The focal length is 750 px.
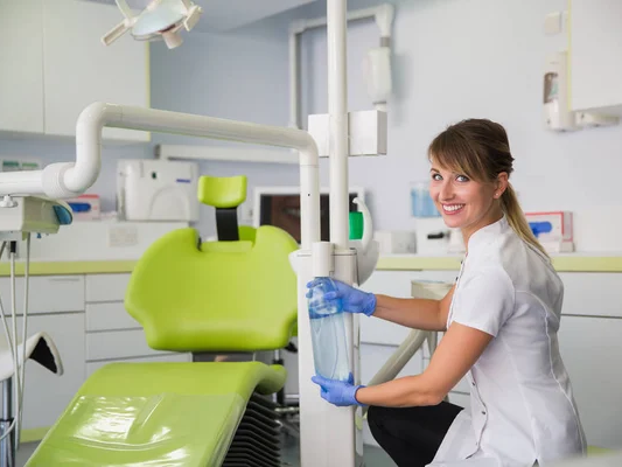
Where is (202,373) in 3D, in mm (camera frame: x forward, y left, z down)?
(1837, 266, 342)

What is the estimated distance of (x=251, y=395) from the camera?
6.09ft

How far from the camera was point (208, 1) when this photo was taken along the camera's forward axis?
4.25m

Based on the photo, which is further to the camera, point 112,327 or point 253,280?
point 112,327

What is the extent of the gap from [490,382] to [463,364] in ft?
0.45

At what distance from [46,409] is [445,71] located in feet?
8.96

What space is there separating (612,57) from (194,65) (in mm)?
2587

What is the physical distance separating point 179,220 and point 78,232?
0.59 meters

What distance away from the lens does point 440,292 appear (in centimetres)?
235

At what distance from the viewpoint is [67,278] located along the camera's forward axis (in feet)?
11.9

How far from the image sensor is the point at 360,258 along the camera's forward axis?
172cm

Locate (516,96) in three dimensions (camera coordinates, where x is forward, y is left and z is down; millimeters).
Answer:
(3825, -1052, -702)

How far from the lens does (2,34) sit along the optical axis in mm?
3761

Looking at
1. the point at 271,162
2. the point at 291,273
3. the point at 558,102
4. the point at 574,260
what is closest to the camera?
the point at 291,273

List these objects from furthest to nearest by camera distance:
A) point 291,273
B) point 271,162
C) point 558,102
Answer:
point 271,162 > point 558,102 > point 291,273

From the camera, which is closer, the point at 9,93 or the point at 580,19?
the point at 580,19

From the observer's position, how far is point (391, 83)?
171 inches

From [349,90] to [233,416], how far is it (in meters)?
3.24

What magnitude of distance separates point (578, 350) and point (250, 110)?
277 cm

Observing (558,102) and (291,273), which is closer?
(291,273)

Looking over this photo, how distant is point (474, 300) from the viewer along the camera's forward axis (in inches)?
57.8

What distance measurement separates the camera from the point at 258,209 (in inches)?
174

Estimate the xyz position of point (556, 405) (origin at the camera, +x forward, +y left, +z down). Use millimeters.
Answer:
(1522, -500, 351)
